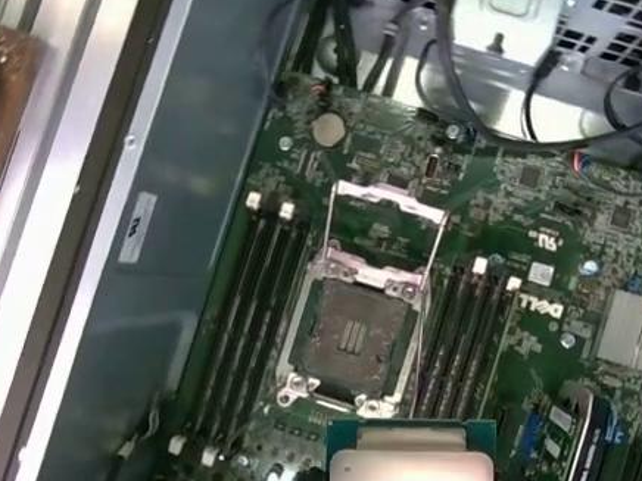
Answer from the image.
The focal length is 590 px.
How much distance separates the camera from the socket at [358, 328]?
about 0.343 m
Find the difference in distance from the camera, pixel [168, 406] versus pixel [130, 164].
about 0.140 m
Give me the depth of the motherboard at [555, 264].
about 0.332 m
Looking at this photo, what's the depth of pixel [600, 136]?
about 0.321 m
